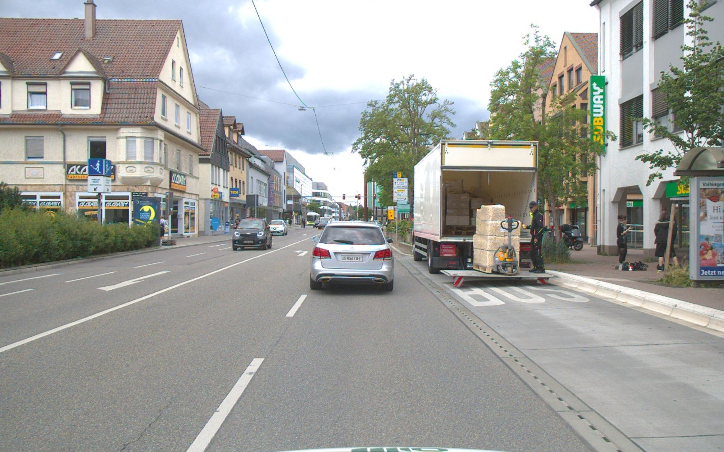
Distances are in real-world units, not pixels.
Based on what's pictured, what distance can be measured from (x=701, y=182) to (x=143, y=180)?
3367 centimetres

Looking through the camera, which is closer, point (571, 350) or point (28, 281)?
point (571, 350)

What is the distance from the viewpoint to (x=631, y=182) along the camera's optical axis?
23429mm

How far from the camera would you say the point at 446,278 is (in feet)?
54.5

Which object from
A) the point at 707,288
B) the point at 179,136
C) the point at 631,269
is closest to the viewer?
the point at 707,288

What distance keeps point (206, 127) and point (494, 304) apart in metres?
50.9

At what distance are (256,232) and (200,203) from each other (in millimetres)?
26439

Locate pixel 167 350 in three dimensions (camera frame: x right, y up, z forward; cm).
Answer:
(-231, -141, 700)

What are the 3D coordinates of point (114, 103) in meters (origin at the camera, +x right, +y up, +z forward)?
(-16.31, 7.33, 39.23)

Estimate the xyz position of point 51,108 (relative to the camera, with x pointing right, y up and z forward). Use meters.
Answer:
(-20.07, 6.88, 38.64)

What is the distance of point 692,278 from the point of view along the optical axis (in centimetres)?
1318

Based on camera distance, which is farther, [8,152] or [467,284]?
[8,152]

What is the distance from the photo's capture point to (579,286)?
13.6 m

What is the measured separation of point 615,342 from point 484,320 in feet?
7.43

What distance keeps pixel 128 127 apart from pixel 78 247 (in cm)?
1786

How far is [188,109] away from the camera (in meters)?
47.8

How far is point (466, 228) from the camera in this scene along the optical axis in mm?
19307

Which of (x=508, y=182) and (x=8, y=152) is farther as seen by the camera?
(x=8, y=152)

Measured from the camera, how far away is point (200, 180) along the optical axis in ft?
181

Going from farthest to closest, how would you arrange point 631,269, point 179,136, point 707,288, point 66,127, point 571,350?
point 179,136
point 66,127
point 631,269
point 707,288
point 571,350

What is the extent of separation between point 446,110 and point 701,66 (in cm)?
6382

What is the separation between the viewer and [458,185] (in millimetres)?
21777

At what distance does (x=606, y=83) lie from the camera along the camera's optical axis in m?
25.2
